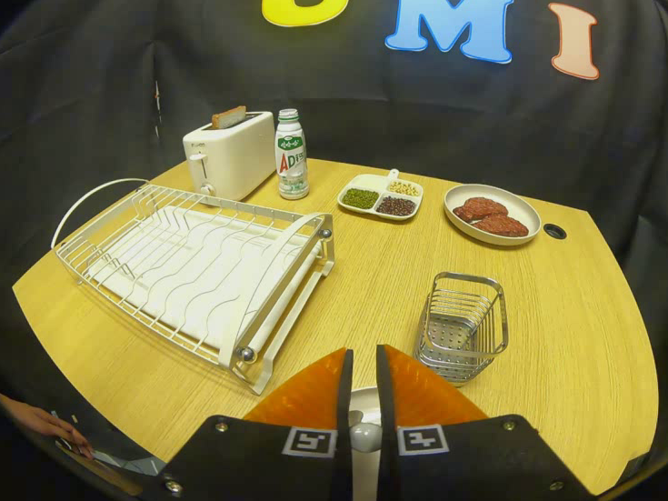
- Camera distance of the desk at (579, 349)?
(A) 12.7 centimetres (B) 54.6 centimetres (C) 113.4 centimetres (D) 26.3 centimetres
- D
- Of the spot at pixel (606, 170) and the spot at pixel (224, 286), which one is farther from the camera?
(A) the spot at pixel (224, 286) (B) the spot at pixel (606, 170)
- B
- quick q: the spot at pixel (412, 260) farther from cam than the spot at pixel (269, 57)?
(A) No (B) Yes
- A
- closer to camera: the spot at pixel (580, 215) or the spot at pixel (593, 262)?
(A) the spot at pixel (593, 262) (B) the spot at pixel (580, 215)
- A
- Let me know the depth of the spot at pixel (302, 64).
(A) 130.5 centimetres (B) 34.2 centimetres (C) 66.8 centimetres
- C
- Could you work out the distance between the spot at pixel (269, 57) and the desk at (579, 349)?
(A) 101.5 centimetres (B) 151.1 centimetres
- A
